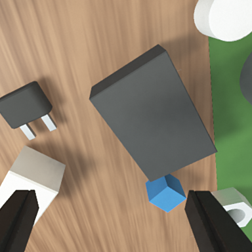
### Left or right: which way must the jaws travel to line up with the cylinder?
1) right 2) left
1) right

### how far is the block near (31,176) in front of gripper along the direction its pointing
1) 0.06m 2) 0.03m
1) 0.06m

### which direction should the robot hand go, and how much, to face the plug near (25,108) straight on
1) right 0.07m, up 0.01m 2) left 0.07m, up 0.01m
2) left 0.07m, up 0.01m

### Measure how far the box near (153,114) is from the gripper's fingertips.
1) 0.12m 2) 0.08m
2) 0.08m

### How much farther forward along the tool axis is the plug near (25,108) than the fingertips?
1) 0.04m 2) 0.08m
2) 0.08m

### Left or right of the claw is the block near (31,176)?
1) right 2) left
2) left

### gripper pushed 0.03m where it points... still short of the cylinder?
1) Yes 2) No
1) Yes

